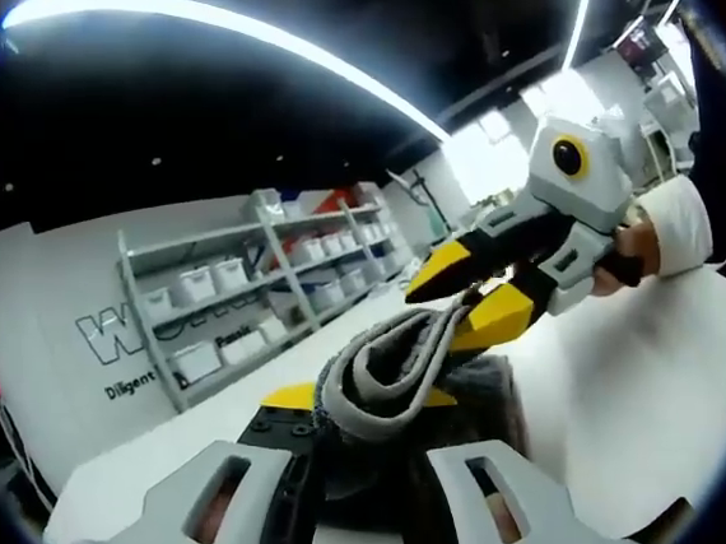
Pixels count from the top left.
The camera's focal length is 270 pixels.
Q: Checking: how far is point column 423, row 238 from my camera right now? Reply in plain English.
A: Depth: 543cm.
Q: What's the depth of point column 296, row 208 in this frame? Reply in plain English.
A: Estimated at 322cm.
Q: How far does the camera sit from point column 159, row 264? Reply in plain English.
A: 200cm, roughly.
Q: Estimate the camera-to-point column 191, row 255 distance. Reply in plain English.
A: Its depth is about 230cm.
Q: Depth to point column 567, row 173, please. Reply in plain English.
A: It's roughly 13cm from the lens.
